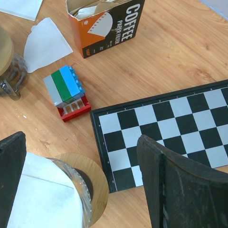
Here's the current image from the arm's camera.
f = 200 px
The distance separating the chessboard at x=184, y=128 from the fingertips is 30.4 cm.
